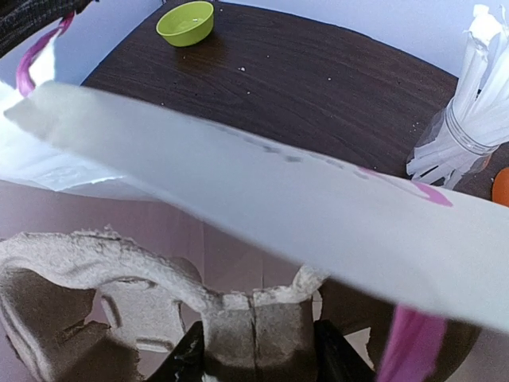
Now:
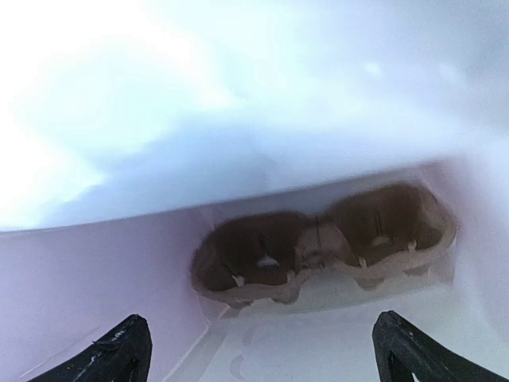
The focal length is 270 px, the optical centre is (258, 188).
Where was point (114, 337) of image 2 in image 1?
on the gripper
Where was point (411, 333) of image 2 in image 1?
on the gripper
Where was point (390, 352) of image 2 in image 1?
on the gripper
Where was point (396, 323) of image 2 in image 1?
on the gripper
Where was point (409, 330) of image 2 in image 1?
on the gripper
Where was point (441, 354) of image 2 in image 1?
on the gripper
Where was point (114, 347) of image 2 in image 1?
on the gripper
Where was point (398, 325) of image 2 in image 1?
on the gripper
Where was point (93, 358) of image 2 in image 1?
on the gripper
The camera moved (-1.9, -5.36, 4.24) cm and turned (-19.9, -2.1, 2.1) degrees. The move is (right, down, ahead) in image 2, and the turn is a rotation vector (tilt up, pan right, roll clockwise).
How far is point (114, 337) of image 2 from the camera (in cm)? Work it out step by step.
Same point in image 1: it moves with the camera, so can't triangulate
Depth ≈ 7.0 cm
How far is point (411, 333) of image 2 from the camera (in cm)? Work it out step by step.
Same point in image 1: it moves with the camera, so can't triangulate
Depth ≈ 7.0 cm
